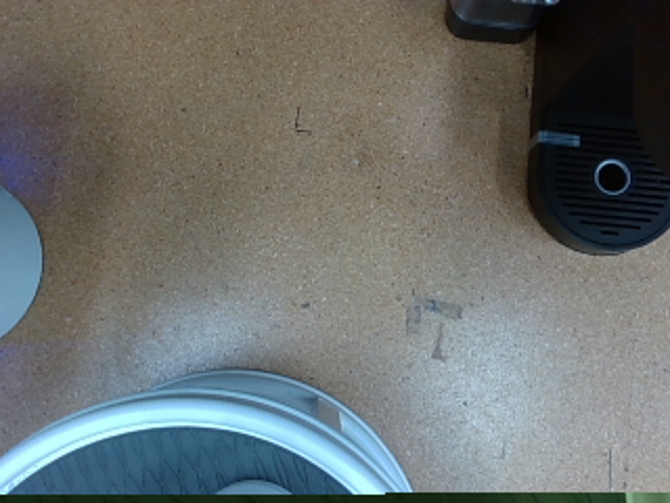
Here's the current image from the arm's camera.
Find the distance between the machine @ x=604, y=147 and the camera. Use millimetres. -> ~510 millimetres
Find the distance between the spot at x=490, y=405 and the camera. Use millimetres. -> ~515 millimetres
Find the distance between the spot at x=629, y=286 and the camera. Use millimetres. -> ~526 millimetres
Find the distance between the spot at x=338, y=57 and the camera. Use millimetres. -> ~547 millimetres
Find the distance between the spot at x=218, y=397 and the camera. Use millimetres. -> ~338 millimetres
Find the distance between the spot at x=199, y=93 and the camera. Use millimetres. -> ~542 millimetres
